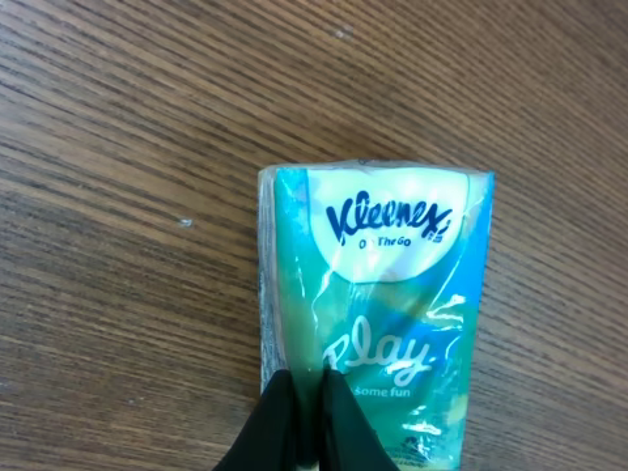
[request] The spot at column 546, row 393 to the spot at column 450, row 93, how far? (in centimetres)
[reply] That's roughly 11.0 centimetres.
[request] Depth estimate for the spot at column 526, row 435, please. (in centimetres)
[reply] Roughly 15.1 centimetres.
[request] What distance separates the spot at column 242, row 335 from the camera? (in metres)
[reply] Looks like 0.111 metres.
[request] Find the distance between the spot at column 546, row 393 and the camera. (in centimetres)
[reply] About 15.1 centimetres from the camera.
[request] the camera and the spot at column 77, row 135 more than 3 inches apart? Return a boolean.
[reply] True
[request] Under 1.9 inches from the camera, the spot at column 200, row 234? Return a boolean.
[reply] False
